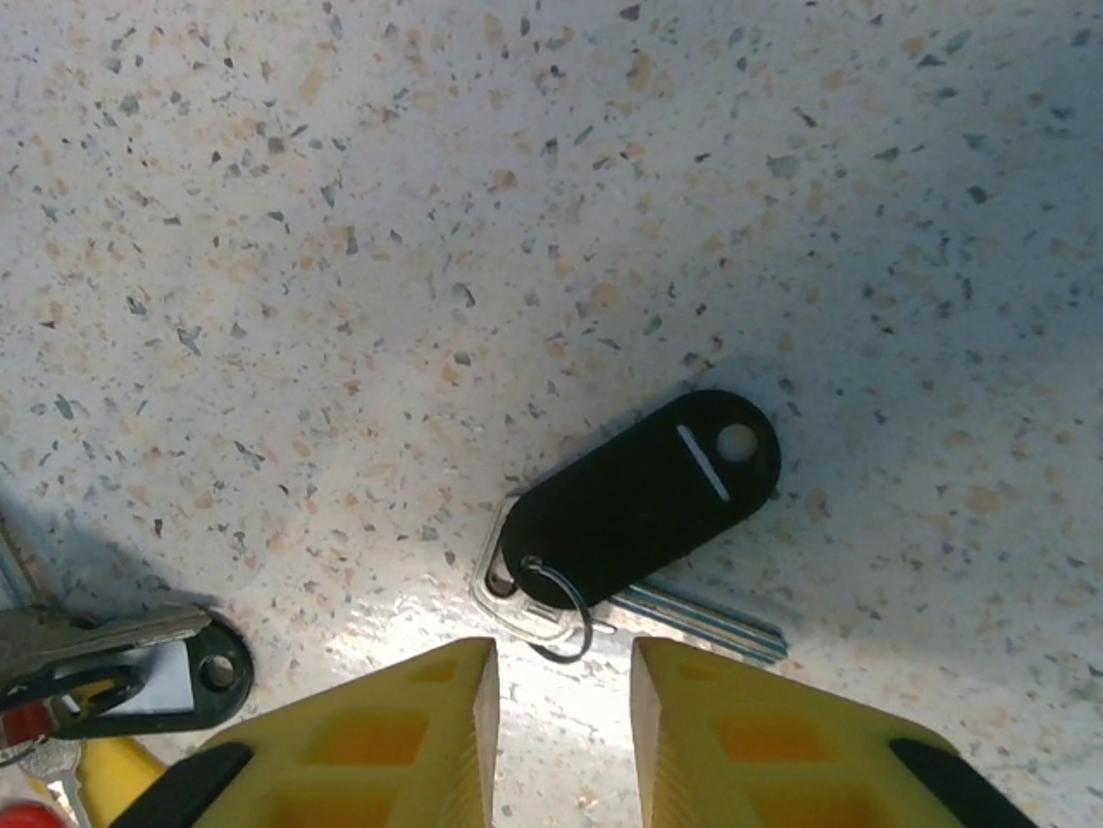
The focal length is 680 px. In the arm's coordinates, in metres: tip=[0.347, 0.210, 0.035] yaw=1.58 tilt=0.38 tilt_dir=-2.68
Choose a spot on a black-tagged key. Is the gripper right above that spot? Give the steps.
Black-tagged key: pixel (641, 497)
Spot straight below the gripper: (583, 616)
Error right in the picture ≈ 0.010 m
Error up in the picture ≈ 0.021 m
Picture right, in the arm's axes = (cos(yaw), sin(yaw)) = (cos(1.58), sin(1.58)) = (-0.009, 1.000)
Picture up, in the arm's axes = (-sin(yaw), cos(yaw)) = (-1.000, -0.009)
Move = error right × picture right + error up × picture up = 0.010 × (-0.009, 1.000) + 0.021 × (-1.000, -0.009) = (-0.021, 0.010) m
Target = tip + move = (0.347, 0.210) + (-0.021, 0.010) = (0.326, 0.220) m
Distance to move = √((-0.021)² + 0.010²) = 0.023 m
Lined up (within 0.02 m)? 0.023 ≥ 0.02, so no
